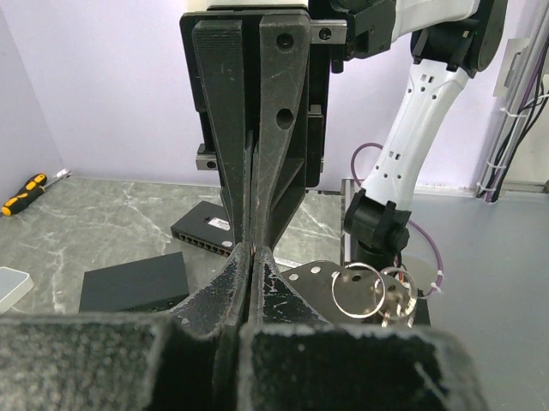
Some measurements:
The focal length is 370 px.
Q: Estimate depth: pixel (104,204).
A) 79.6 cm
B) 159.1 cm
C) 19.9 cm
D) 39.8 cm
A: A) 79.6 cm
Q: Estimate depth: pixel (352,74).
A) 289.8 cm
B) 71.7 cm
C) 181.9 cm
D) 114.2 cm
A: B) 71.7 cm
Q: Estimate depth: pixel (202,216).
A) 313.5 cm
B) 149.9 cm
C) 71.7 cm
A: C) 71.7 cm
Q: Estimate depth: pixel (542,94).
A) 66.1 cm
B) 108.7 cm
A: A) 66.1 cm
